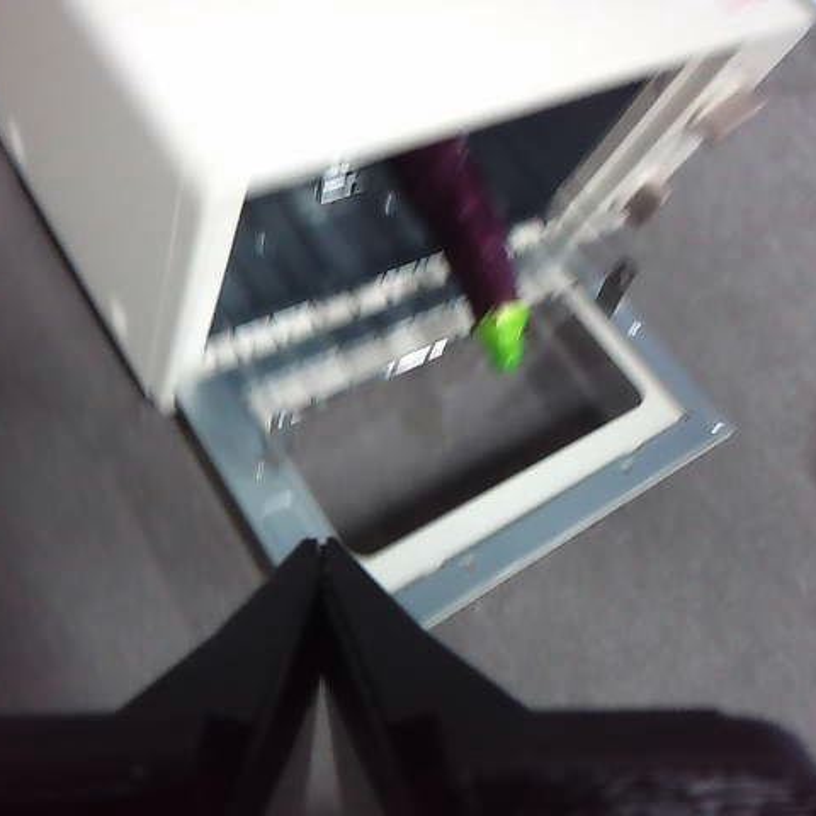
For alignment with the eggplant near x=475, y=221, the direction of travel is right.
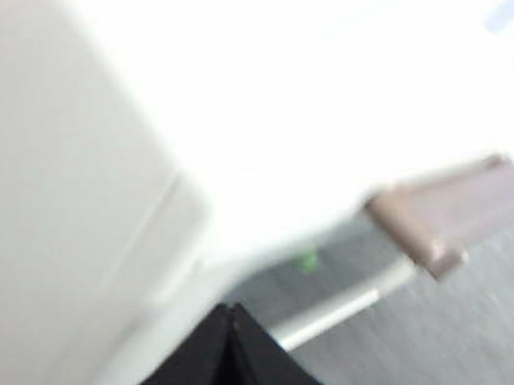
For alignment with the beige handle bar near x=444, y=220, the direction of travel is right.
